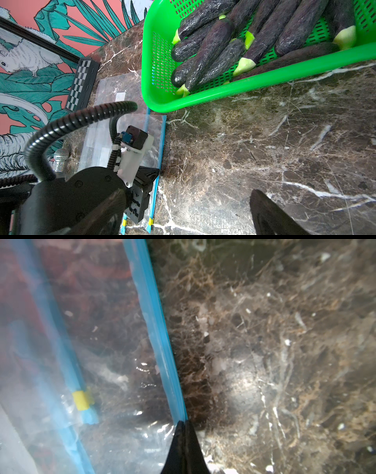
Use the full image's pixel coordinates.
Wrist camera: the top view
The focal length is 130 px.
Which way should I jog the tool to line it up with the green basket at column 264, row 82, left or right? Right
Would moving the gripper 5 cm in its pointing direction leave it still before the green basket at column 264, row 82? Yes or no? Yes
